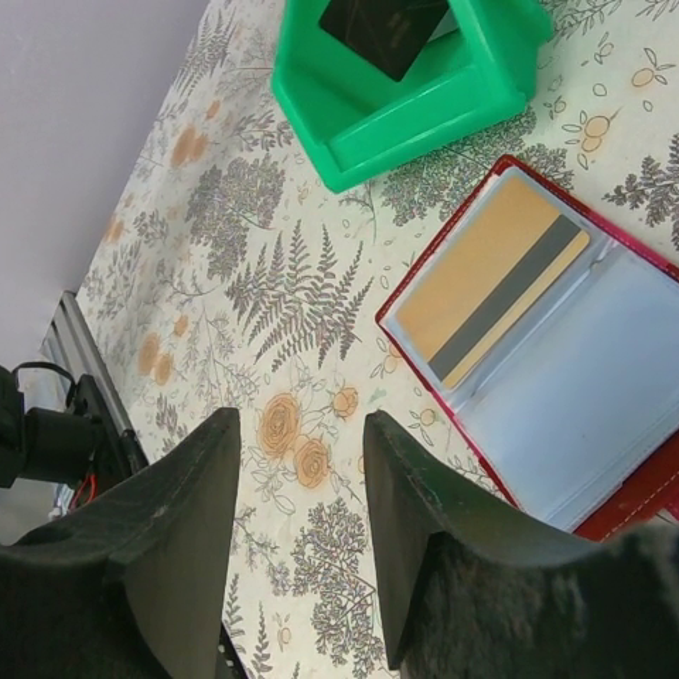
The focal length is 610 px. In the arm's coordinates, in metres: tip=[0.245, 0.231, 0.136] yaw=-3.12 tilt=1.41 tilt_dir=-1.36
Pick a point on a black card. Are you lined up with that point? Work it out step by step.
Black card: at (385, 28)
Where the gripper would land if it went straight down: (557, 491)
Offset right in the image ≈ -0.031 m
Offset up in the image ≈ 0.248 m
Image right, in the arm's axes = (cos(yaw), sin(yaw)) = (cos(-3.12), sin(-3.12)) = (-1.000, -0.022)
Image up, in the arm's axes = (-sin(yaw), cos(yaw)) = (0.022, -1.000)
Move = offset right × image right + offset up × image up = -0.031 × (-1.000, -0.022) + 0.248 × (0.022, -1.000) = (0.036, -0.247) m
Goal = tip + move = (0.245, 0.231) + (0.036, -0.247) = (0.281, -0.016) m
Distance to move = √(0.036² + (-0.247)²) = 0.250 m
Lined up (within 0.02 m)? 0.250 ≥ 0.02, so no
